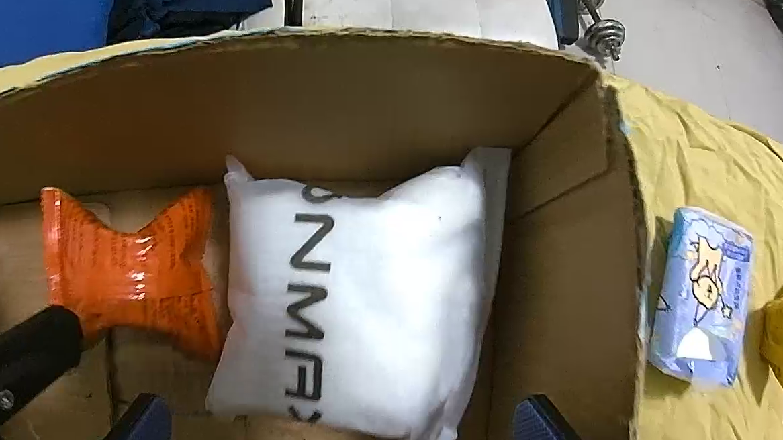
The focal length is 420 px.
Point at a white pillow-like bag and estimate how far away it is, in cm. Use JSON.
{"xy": [358, 294], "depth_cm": 12.6}
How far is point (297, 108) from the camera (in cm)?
12.2
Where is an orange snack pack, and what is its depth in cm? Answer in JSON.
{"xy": [136, 267], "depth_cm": 15.7}
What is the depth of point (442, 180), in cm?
13.3
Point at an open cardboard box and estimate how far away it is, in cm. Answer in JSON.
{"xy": [277, 93], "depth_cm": 11.3}
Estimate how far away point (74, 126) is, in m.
0.122
